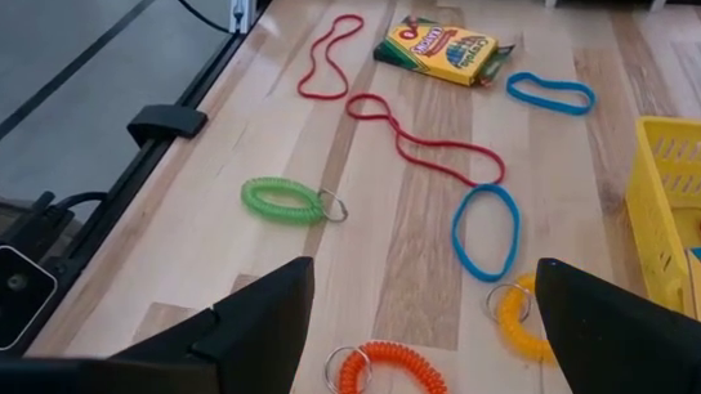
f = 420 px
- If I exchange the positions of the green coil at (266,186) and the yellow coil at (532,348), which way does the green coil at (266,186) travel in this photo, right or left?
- right
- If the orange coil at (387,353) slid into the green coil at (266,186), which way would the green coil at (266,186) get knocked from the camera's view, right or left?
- left
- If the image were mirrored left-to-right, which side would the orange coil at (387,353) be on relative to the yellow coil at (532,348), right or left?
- right
